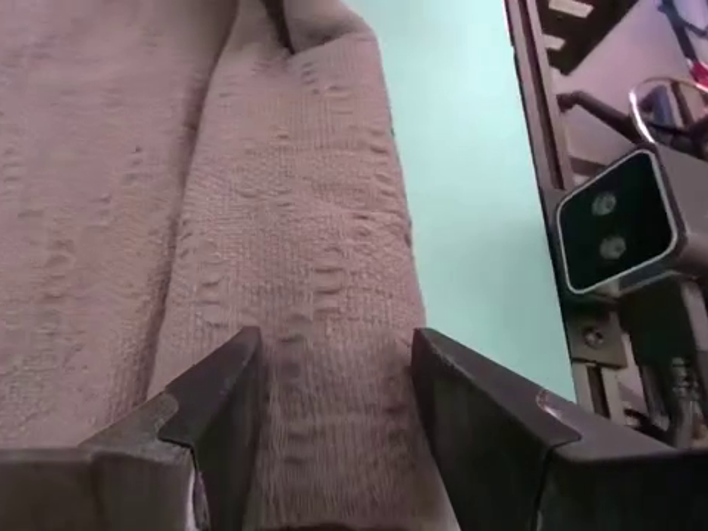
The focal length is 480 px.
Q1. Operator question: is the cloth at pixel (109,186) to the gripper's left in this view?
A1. Yes

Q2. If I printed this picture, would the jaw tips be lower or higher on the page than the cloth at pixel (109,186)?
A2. Lower

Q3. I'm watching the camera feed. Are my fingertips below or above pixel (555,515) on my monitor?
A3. Above

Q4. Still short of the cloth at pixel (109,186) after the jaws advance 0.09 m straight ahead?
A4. No

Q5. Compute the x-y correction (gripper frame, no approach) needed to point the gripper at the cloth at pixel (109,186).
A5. Left: 0.073 m / up: 0.026 m

